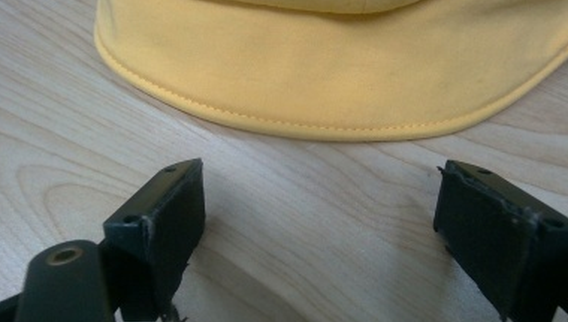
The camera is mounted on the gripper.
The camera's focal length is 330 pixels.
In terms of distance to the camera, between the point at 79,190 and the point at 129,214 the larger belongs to the point at 79,190.
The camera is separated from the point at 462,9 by 11.0 centimetres.
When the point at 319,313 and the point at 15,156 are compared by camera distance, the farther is the point at 15,156.
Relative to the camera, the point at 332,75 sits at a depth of 11.4 centimetres.
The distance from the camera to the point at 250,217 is 10.5 centimetres.
